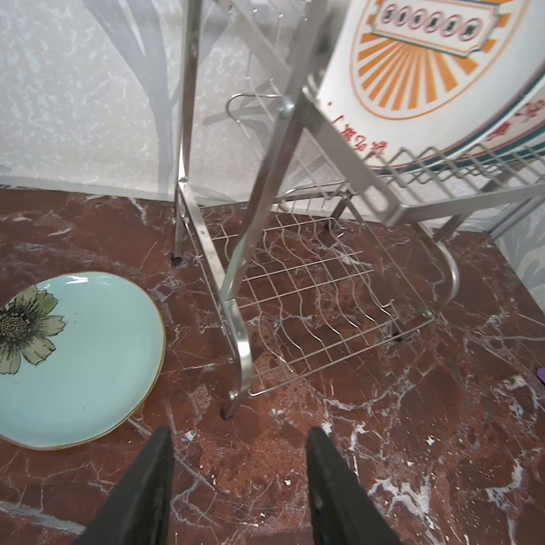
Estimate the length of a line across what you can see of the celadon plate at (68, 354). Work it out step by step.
Physical size ~ 19.5 cm
Opposite edges: (42, 281), (92, 439)
Size in the image = sqrt((92 - 42)**2 + (439 - 281)**2) = 166 px
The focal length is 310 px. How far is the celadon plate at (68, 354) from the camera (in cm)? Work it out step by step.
Depth = focal length * physical size / size in the image = 310 * 19.5 / 166 = 36.4 cm
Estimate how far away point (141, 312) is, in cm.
40.5
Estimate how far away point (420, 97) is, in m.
0.213
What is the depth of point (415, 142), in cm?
21.5
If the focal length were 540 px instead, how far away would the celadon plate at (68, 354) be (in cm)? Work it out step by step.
Depth = focal length * physical size / size in the image = 540 * 19.5 / 166 = 63.4 cm
